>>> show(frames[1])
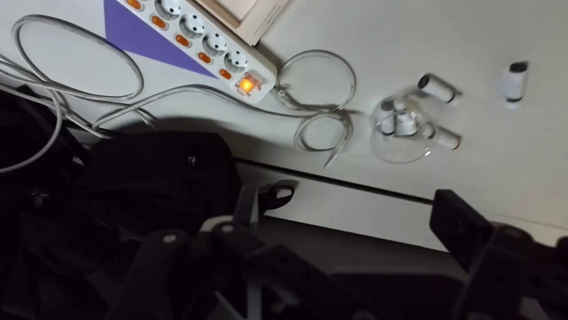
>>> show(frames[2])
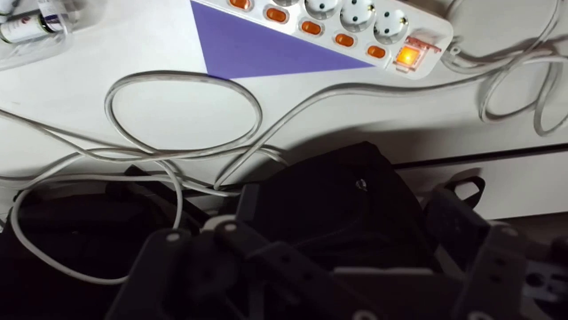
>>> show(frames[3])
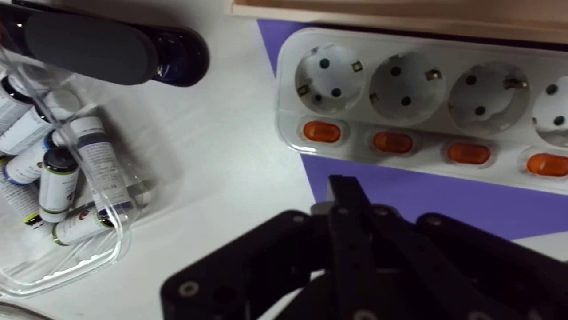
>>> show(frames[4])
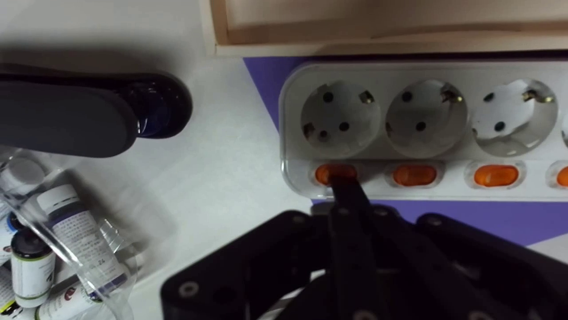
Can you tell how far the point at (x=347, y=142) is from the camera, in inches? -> 7.0 inches.
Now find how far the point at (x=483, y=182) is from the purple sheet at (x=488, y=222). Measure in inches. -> 2.7 inches.
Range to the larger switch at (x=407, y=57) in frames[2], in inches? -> 15.4 inches.
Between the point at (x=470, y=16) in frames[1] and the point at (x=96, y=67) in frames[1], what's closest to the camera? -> The point at (x=470, y=16) in frames[1].
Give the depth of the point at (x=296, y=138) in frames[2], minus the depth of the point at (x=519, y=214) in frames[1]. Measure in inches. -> -10.7 inches.
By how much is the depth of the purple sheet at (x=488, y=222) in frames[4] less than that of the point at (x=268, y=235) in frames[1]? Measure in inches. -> 23.8 inches.
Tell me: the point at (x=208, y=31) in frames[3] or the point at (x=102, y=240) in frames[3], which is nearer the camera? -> The point at (x=208, y=31) in frames[3].
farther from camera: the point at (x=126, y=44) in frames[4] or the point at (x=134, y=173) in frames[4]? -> The point at (x=134, y=173) in frames[4].
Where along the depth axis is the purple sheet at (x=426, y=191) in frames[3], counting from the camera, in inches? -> 9.2 inches.
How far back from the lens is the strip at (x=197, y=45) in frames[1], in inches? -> 20.7 inches.
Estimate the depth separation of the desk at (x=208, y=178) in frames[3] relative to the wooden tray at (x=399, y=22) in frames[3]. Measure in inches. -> 3.4 inches.
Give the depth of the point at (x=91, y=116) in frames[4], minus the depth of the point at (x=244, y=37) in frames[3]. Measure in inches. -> -2.8 inches.
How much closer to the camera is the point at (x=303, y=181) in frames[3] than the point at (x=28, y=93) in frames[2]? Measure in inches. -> 8.3 inches.
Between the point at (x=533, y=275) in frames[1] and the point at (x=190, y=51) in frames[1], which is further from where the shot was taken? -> The point at (x=190, y=51) in frames[1].
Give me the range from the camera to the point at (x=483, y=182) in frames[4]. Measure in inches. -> 6.8 inches.
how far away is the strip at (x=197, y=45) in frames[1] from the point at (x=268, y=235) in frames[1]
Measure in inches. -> 19.5 inches.
